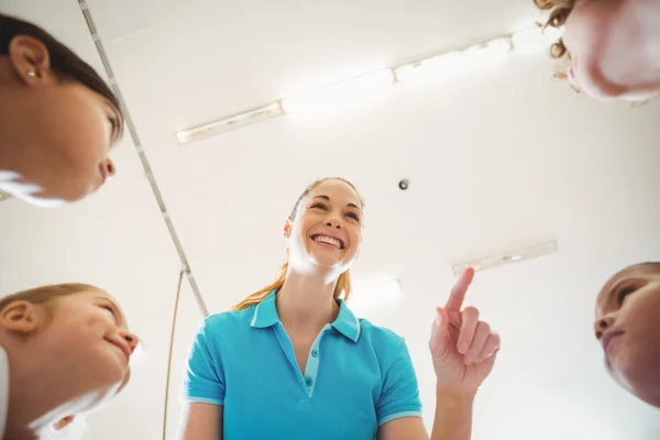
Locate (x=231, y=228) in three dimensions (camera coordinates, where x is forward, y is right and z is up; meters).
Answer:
(2.18, -0.46, -0.04)

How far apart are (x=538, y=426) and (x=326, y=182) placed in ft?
8.18

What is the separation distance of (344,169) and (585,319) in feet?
4.86

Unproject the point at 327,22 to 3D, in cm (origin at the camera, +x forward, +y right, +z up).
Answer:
(169, -1, 71)

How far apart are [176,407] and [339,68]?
2155 millimetres

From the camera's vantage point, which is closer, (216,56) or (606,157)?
(216,56)

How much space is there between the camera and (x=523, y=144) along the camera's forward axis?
2.09m

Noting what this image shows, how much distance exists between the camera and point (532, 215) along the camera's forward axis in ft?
7.45

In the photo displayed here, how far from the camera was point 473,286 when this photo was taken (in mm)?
2469

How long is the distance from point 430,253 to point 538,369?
3.40 feet

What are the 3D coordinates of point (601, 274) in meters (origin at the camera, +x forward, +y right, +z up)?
(2.32, 1.35, -0.27)

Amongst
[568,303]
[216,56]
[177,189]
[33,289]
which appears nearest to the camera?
[33,289]

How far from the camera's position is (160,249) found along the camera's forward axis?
218 centimetres

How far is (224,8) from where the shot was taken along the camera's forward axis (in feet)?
5.31

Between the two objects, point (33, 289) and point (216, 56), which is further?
point (216, 56)

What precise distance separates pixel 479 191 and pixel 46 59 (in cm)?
192

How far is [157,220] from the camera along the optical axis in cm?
210

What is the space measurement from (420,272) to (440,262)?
0.11m

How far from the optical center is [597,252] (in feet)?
7.78

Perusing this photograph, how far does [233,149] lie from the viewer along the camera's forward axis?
6.49 ft

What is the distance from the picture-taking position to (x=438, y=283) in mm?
2439

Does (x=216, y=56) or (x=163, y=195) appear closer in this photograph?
(x=216, y=56)

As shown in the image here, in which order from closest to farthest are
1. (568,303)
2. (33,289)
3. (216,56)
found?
(33,289) < (216,56) < (568,303)
